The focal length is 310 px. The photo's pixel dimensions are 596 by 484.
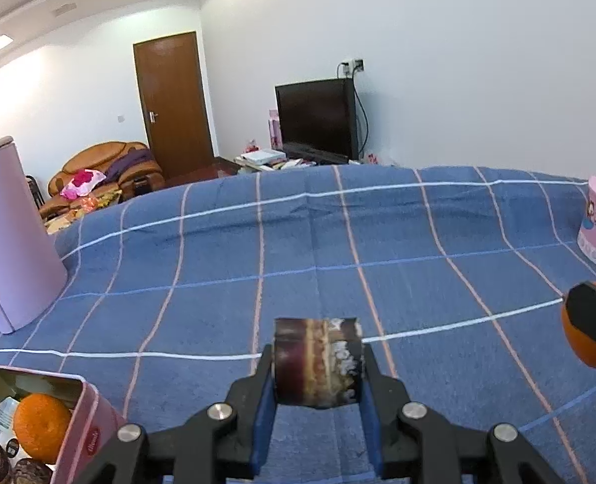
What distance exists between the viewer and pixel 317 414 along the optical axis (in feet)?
0.49

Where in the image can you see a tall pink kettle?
(0, 239)

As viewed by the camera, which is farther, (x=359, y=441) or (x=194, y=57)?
(x=194, y=57)

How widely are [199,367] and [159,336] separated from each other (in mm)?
54

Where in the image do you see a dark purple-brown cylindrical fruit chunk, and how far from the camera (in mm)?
(316, 360), 92 mm

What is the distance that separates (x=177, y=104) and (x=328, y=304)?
13.906 feet

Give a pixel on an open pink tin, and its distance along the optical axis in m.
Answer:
(80, 413), 0.108 m

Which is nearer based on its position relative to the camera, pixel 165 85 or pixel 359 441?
pixel 359 441

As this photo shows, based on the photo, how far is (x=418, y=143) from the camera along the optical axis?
1.29 metres

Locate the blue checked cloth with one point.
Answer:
[376,244]

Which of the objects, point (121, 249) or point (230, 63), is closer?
point (121, 249)

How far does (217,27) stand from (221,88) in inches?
31.50

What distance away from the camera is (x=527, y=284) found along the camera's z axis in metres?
0.21

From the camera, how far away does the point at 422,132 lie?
1243 mm

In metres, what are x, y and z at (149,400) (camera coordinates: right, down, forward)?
(-0.099, 0.100, 0.163)

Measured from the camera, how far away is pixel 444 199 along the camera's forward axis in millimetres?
301

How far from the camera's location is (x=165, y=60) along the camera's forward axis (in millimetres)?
3284

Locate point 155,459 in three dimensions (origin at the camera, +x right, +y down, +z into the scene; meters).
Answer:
(-0.038, 0.054, 0.057)

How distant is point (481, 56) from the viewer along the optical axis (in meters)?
0.83

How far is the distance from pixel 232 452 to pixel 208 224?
27.7 centimetres

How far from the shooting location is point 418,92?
3.845 ft
